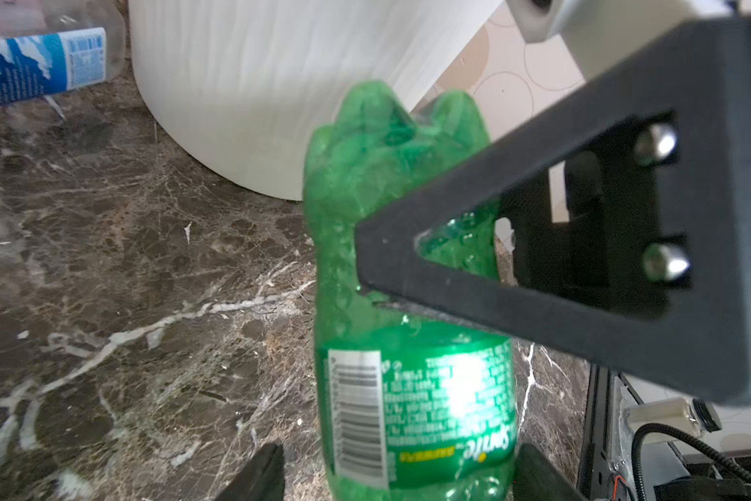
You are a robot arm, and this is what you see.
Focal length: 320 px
A rope from the camera is just long enough to reach the blue label located at <59, 70>. Would it reach the bottle located at <416, 377> too? -> yes
Reading the image line by line, starting at the top like a page of text, which of the bottle located at <416, 377> or the blue label located at <59, 70> comes later? -> the bottle
Imagine looking back at the camera from the far side of the scene. Would the blue label located at <59, 70> be on your right or left compared to the bottle located at <416, 377>? -> right
If the camera turned away from the white ribbed bin located at <249, 62> by mistake, from which edge of the view would the white ribbed bin located at <249, 62> leave, left or right? -> left
If this photo were cut into a left photo and a right photo, which one, left or right, would the white ribbed bin located at <249, 62> mostly be missing from? -> right
If the blue label located at <59, 70> were knocked straight sideways toward the closer of the photo's left and right edges, which edge would it head for, right or left? -> left
